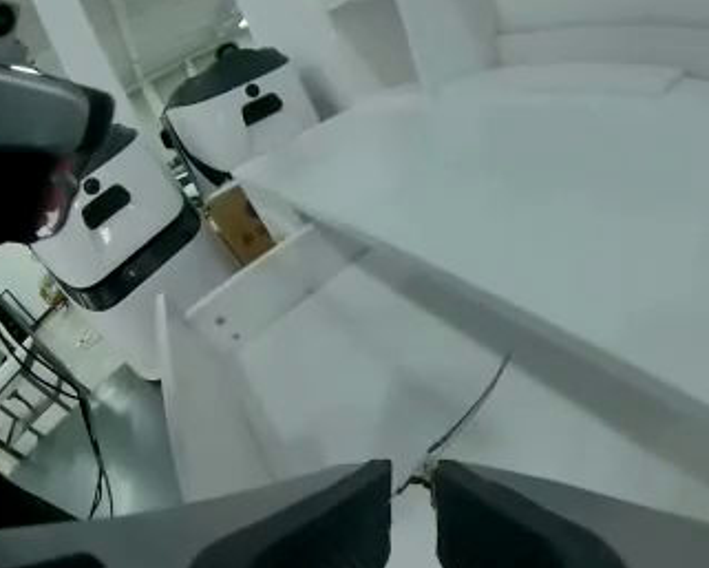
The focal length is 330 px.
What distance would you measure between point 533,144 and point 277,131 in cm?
118.5

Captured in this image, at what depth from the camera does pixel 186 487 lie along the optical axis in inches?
6.84

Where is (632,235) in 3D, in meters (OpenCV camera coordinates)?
(0.160, -0.031, 0.153)

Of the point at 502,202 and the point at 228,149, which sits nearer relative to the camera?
the point at 502,202

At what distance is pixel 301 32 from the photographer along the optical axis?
1223 millimetres

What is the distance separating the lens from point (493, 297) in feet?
0.552

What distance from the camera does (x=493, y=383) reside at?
10.32 inches

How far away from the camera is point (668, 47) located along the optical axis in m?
0.327

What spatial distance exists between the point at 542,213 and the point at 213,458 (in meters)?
0.289

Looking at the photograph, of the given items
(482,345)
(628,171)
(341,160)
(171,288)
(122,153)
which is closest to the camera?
(628,171)

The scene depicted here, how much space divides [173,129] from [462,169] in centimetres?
140.8

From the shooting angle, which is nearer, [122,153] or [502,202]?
[502,202]

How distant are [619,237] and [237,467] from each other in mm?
312

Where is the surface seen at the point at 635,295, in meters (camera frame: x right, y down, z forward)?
(0.133, 0.004, 0.126)

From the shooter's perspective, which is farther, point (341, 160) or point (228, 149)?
point (228, 149)

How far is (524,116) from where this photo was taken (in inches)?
14.13

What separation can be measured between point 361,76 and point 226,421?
83.1 cm

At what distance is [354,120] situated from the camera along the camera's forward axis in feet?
2.203

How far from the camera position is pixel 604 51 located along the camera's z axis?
16.74 inches

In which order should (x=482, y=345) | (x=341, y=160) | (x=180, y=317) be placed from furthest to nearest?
(x=341, y=160), (x=180, y=317), (x=482, y=345)

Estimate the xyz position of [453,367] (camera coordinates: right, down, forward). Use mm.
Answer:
(90, 78, 291)

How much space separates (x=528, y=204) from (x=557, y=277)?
0.267 ft

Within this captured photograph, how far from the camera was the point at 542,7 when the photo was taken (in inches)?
18.89
